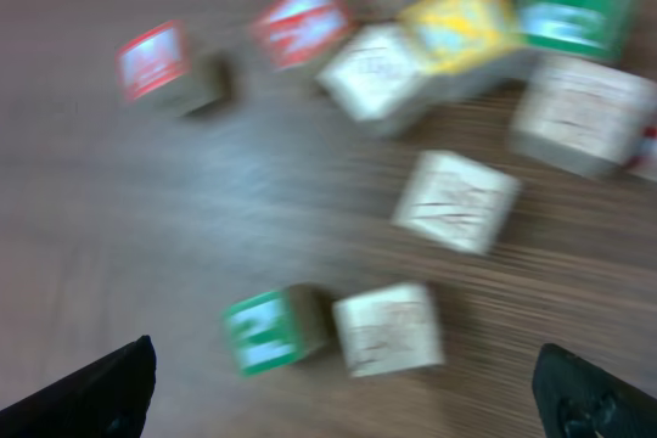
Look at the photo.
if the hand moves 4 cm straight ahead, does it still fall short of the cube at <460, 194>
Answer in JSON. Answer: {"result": true}
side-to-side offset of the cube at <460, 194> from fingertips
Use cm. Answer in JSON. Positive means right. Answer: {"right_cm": 4.2}
